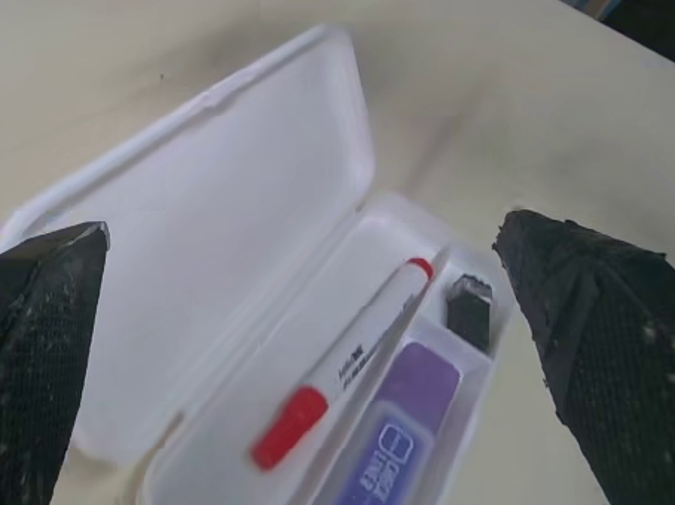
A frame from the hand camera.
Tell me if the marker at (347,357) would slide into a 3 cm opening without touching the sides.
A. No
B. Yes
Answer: B.
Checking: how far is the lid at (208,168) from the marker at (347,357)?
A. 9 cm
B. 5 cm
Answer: A.
